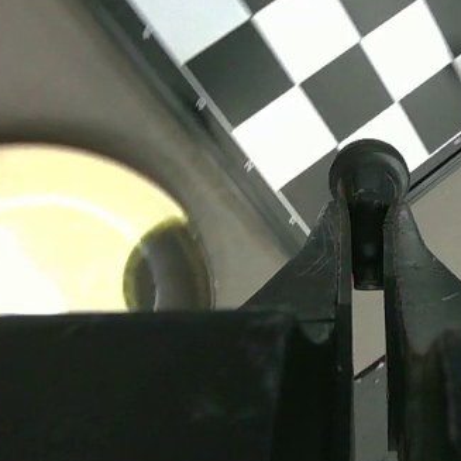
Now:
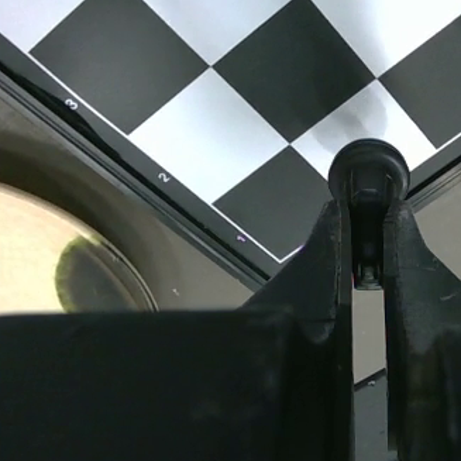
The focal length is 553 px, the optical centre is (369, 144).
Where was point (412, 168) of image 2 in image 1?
[411, 170]
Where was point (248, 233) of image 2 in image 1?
[298, 217]
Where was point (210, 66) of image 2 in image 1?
[296, 85]
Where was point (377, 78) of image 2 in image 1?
[397, 101]
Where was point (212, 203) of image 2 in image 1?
[277, 190]
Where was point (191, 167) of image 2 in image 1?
[269, 159]
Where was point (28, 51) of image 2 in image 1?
[181, 64]
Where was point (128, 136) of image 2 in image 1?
[232, 131]
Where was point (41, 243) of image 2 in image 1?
[126, 230]
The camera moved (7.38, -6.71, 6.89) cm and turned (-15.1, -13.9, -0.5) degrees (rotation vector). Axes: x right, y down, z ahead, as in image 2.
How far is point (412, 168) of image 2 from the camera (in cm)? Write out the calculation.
In image 1: (411, 170)
Lens distortion: small
Without the rotation = (411, 170) rotated by (15.1, 13.9, 0.5) degrees = (555, 20)
Disparity in y = 20 − 168 = -148 px
Pixels from centre = 20 − 144 = -124 px
Depth = (focal length × move down − pixels from centre × move ahead) ÷ disparity = (553 × (-6.71) − (-124) × 6.89) ÷ (-148) = (-3710.63 − (-854.36)) ÷ (-148) = -2856.27 ÷ (-148) = 19.3 cm
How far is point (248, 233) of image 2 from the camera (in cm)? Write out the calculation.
In image 1: (298, 217)
Lens distortion: small
Without the rotation = (298, 217) rotated by (15.1, 13.9, 0.5) degrees = (434, 70)
Disparity in x = 434 − 248 = 186 px
Pixels from centre = 434 − 369 = 65 px
Depth = (focal length × move right − pixels from centre × move ahead) ÷ disparity = (553 × 7.38 − 65 × 6.89) ÷ 186 = (4081.14 − 447.85) ÷ 186 = 3633.29 ÷ 186 = 19.5 cm
